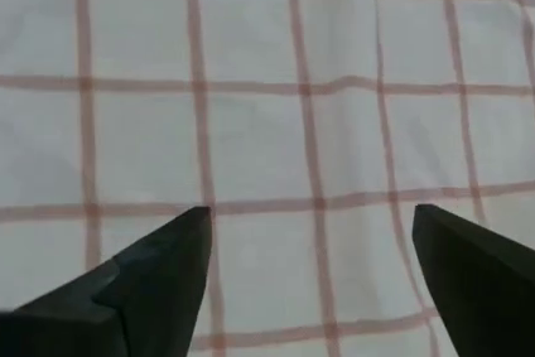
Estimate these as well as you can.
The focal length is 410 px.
To land the fingertips on the cloth at (x=317, y=80), translate the gripper 1 centimeter to the right, 2 centimeters up and 13 centimeters forward.
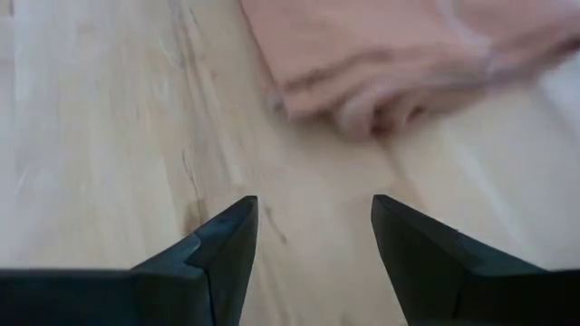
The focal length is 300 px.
To land the fingertips on the cloth at (x=381, y=62), translate the gripper 5 centimeters to the right, 5 centimeters up and 10 centimeters forward.
